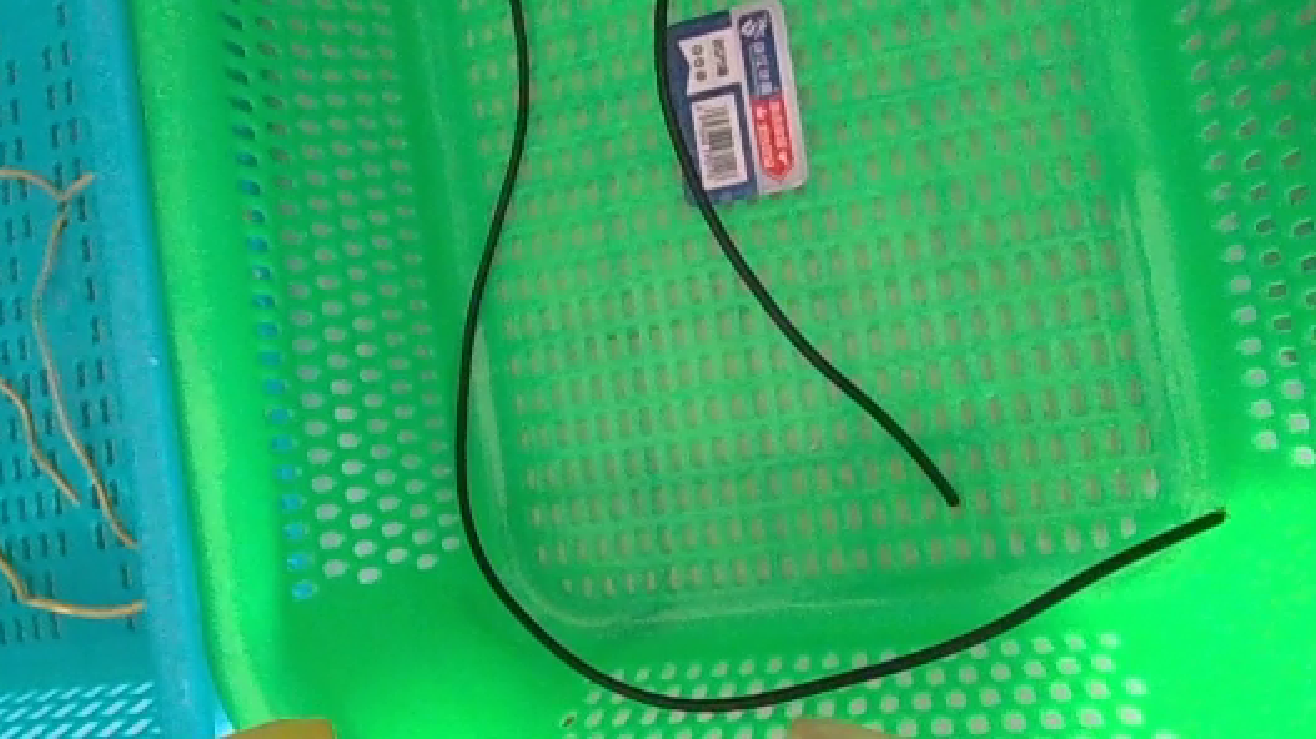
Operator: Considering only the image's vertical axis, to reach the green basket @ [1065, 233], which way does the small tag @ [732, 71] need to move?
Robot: Down
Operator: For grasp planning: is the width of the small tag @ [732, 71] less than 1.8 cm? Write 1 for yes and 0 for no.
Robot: 0
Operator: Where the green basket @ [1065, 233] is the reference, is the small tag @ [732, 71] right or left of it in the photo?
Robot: Left
